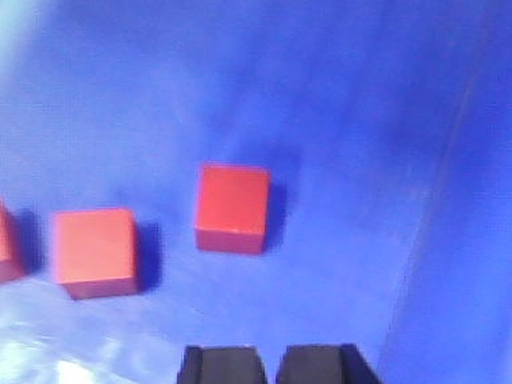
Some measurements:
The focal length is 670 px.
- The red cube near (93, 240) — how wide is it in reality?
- ~4.0 cm
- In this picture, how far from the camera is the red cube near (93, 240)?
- ~33.6 cm
